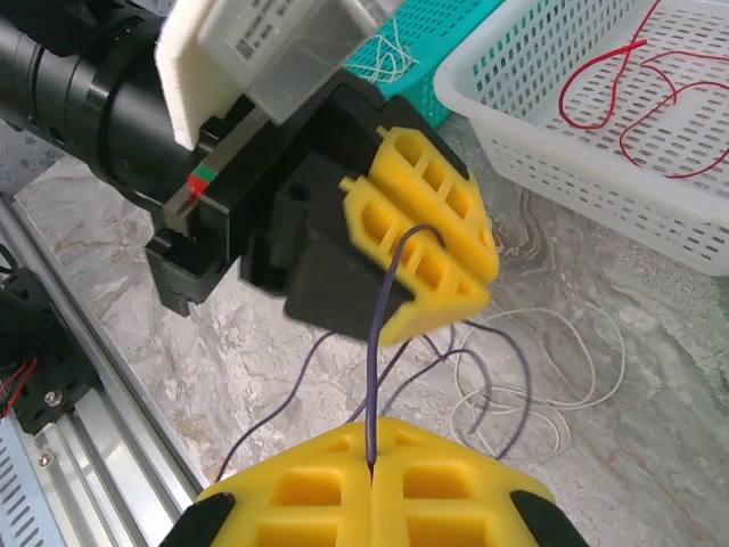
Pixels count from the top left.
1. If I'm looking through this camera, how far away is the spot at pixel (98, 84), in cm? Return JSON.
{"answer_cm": 12.8}
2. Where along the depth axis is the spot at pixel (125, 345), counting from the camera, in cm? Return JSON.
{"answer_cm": 40.4}
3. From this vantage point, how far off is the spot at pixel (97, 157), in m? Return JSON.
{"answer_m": 0.138}
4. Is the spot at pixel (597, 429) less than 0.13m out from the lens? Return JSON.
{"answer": false}
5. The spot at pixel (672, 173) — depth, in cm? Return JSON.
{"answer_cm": 34.3}
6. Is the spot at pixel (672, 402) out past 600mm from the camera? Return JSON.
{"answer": false}
